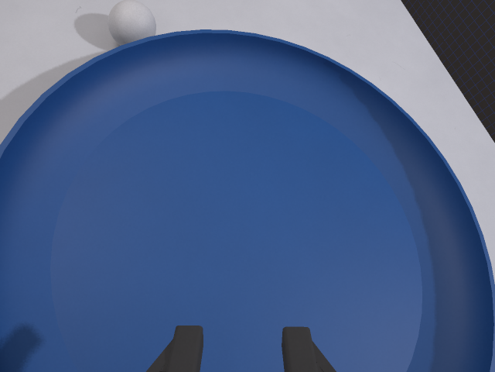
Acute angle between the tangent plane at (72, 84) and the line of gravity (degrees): 10
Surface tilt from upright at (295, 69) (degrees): 42
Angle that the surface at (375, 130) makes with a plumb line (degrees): 54
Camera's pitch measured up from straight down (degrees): 30
